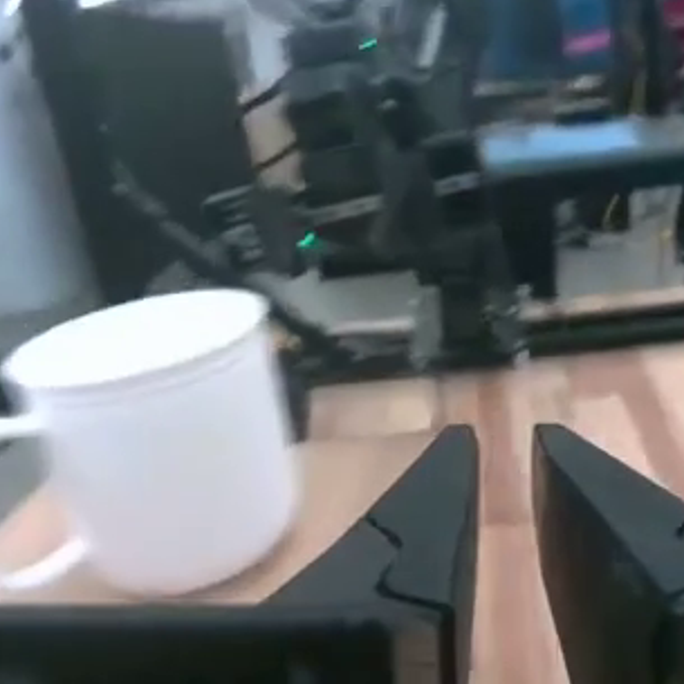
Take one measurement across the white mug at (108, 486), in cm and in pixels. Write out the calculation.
Physical size ≈ 10.1 cm
Edge pixels: (75, 319), (129, 590)
Size in the image = √((129 − 75)² + (590 − 319)²) = 276 px
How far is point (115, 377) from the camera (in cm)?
22.3
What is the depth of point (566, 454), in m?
0.092
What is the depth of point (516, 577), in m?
0.464
